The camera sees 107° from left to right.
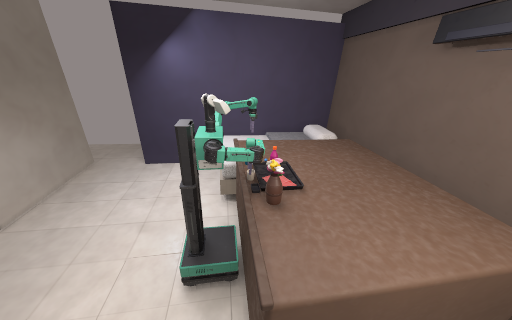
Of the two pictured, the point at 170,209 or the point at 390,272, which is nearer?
the point at 390,272

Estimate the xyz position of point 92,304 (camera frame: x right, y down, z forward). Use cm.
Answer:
(-117.5, 103.8, 136.9)

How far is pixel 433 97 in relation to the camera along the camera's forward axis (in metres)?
1.776

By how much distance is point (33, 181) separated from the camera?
2.282 m

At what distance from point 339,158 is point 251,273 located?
1.436 m

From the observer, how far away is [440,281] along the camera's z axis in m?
0.839

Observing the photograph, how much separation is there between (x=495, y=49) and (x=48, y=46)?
14.992ft

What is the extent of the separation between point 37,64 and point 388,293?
403.1 centimetres

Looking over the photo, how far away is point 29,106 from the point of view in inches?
88.94

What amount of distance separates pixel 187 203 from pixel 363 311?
1096 mm

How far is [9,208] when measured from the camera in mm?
2021

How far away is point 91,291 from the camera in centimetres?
144.7

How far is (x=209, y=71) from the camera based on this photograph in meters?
2.916

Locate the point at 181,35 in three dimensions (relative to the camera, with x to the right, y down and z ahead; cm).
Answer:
(-104.5, -174.6, 267.2)

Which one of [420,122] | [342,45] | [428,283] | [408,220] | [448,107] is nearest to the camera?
[428,283]

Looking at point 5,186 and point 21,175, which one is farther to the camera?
point 21,175

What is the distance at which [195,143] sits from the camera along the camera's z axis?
1.088 metres

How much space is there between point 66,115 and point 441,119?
15.026ft

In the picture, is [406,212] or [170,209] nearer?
[406,212]

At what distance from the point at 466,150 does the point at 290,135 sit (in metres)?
2.030

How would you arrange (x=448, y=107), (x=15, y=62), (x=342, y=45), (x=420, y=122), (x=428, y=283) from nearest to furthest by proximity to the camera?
(x=428, y=283)
(x=448, y=107)
(x=420, y=122)
(x=15, y=62)
(x=342, y=45)

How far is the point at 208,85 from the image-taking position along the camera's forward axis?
2997 millimetres

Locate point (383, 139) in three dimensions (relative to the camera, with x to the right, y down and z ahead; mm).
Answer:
(1570, -252, 2346)
